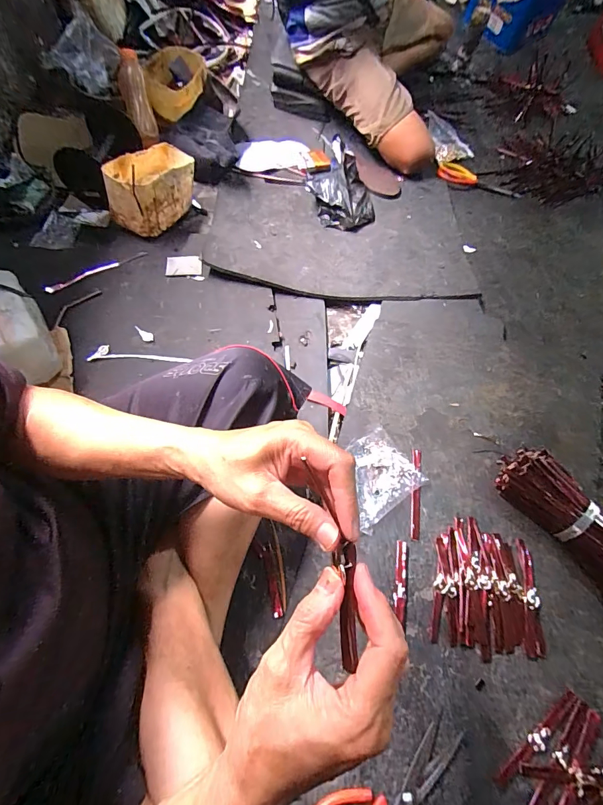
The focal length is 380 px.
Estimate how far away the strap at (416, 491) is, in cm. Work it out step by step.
Edges: (416, 449), (415, 541)
True size: about 14.8 cm
Size in the image = sqrt((416 - 415)^2 + (541 - 449)^2) = 92 px
Depth = focal length * true size / size in the image = 380 * 14.8 / 92 = 61.1 cm
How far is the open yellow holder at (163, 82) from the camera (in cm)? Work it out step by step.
Edges: (174, 46), (174, 123)
True size: about 20.4 cm
Size in the image = 123 - 46 = 77 px
Depth = focal length * true size / size in the image = 380 * 20.4 / 77 = 100.7 cm
